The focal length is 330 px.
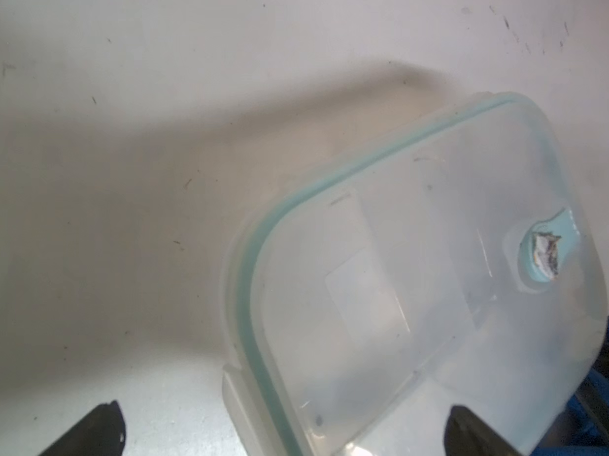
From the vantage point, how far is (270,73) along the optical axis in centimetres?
18.0

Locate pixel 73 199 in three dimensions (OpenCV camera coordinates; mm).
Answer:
(-96, -11, 130)

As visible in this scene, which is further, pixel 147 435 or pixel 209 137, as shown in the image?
pixel 209 137

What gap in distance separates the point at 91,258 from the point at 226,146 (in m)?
0.08

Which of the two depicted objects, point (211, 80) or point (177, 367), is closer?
point (177, 367)

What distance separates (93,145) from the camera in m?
0.14

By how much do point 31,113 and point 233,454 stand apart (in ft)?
0.54

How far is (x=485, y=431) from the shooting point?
0.270ft

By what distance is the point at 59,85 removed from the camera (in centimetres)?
13.3

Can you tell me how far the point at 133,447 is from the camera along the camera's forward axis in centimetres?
13.1

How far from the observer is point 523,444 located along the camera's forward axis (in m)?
0.22

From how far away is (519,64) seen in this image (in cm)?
29.5

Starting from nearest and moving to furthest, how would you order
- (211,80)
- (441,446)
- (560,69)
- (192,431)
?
(192,431) < (211,80) < (441,446) < (560,69)

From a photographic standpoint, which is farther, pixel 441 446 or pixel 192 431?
pixel 441 446

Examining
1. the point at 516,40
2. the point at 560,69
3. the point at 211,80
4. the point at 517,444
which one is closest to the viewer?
the point at 211,80

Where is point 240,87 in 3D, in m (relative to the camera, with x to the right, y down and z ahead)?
(-0.033, -0.068, 0.170)

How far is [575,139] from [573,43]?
3.76 inches

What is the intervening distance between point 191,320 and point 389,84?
18.1cm

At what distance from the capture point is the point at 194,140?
0.512ft

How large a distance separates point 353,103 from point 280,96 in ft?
0.16

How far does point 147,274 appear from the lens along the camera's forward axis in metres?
0.14

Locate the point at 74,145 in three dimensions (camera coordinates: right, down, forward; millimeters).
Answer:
(-97, -32, 133)

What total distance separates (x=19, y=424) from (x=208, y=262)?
0.09 m
